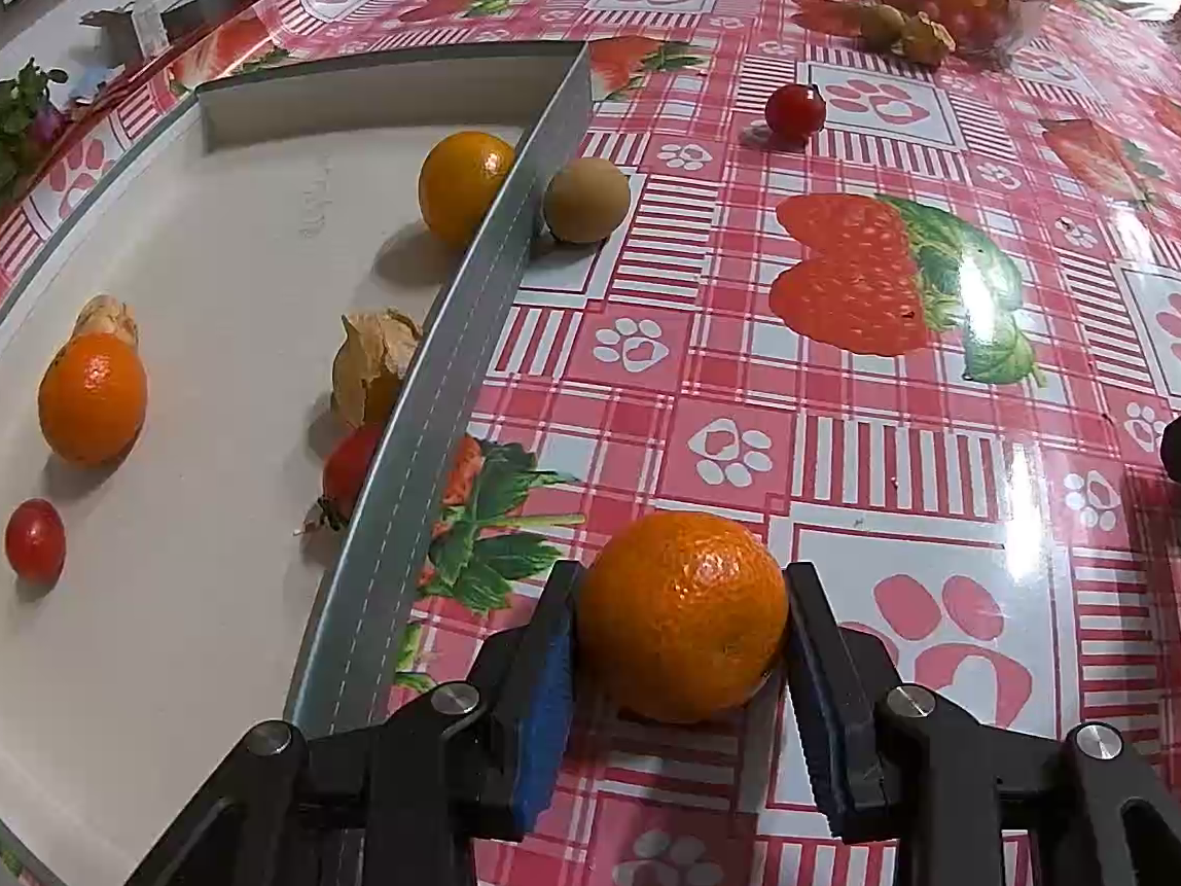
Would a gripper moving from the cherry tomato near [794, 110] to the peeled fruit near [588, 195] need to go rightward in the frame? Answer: no
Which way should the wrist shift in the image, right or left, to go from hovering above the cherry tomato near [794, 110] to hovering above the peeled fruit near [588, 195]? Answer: left
